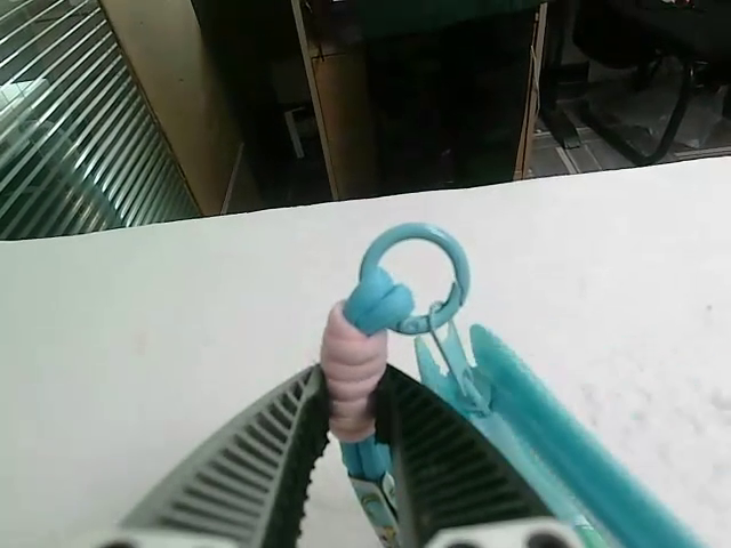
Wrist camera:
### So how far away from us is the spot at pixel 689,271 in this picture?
406 mm.

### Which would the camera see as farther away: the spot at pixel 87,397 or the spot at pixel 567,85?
The spot at pixel 567,85.

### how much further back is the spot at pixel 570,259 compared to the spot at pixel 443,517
346 mm.

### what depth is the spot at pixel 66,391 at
397 mm.

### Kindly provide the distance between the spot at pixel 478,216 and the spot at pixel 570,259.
97 mm.

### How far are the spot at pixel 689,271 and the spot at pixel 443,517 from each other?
404 mm.

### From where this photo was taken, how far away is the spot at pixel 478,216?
489 mm.

